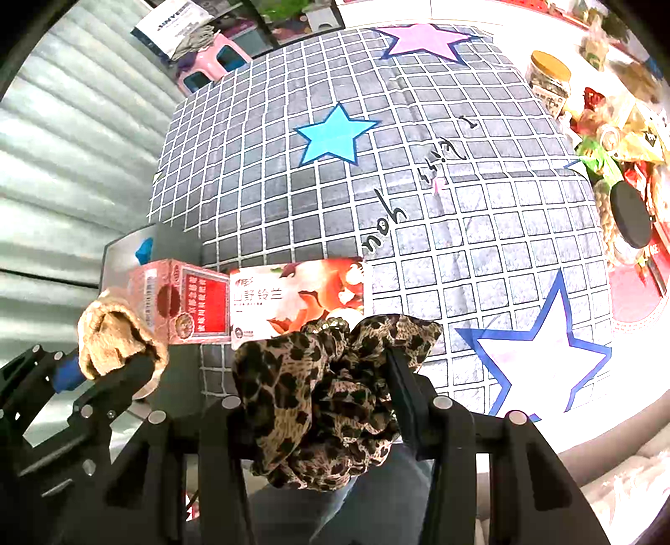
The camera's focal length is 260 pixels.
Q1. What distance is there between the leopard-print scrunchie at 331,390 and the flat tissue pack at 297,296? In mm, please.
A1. Straight line: 159 mm.

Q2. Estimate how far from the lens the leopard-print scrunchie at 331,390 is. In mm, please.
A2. That's 96 mm.

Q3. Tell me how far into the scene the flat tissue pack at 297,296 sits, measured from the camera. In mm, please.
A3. It's 248 mm away.

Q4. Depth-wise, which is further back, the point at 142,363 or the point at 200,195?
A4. My answer is the point at 200,195.

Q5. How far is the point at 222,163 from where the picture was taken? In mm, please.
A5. Around 393 mm.

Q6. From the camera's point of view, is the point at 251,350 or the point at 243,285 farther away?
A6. The point at 243,285, by depth.

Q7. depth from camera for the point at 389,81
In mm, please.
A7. That's 325 mm.

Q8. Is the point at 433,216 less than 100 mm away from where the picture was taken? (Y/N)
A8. N

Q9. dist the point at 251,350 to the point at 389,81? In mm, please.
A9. approx 450 mm

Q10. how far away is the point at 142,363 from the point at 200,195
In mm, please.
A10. The distance is about 387 mm.

